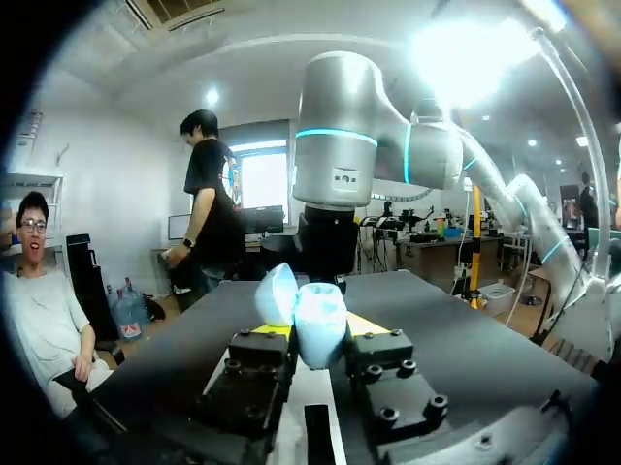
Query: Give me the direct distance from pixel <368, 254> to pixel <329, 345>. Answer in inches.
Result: Approximately 100.8 in.
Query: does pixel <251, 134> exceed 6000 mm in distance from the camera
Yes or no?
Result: no
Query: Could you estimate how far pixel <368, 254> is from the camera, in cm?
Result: Approximately 257.3 cm.
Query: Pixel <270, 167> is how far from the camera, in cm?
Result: The depth is 282.7 cm.
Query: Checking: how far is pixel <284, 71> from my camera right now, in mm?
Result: Roughly 1666 mm from the viewpoint.
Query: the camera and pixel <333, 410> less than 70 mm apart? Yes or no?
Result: no
